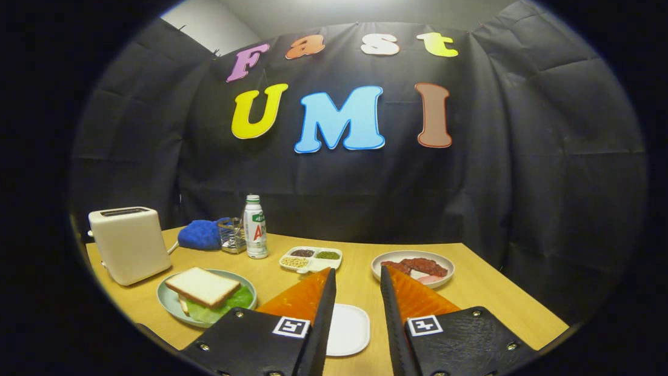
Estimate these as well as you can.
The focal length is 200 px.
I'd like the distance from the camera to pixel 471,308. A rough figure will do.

6 cm.

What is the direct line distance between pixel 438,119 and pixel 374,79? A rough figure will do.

33 cm.

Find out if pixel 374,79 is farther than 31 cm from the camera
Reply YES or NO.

YES.

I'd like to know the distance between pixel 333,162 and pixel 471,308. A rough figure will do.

72 cm.

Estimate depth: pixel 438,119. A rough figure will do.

65 cm.

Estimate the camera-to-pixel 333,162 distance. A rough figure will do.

75 cm.

